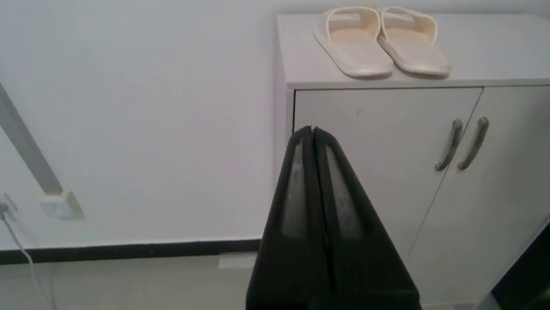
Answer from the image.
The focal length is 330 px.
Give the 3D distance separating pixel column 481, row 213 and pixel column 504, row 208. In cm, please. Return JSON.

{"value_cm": 5.0}

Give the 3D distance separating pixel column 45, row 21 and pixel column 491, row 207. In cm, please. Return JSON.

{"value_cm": 96.9}

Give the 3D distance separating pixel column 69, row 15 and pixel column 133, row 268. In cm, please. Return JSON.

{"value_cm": 79.0}

